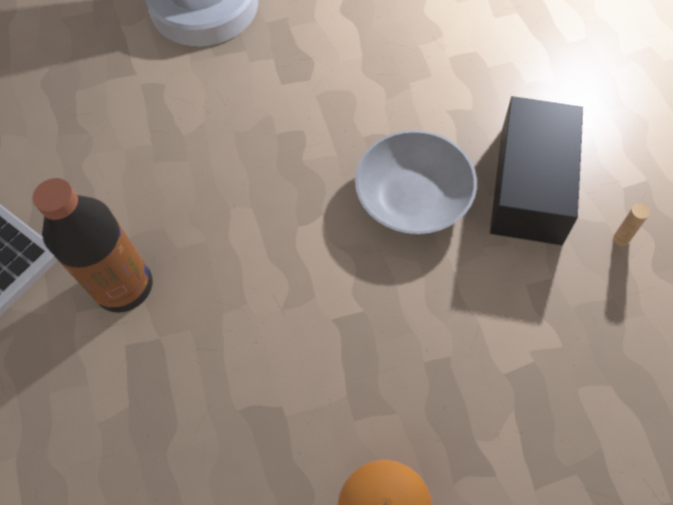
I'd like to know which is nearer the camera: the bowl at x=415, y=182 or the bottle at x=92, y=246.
bottle
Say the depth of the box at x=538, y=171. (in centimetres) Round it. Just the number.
68
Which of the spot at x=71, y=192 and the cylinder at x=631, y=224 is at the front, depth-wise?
spot at x=71, y=192
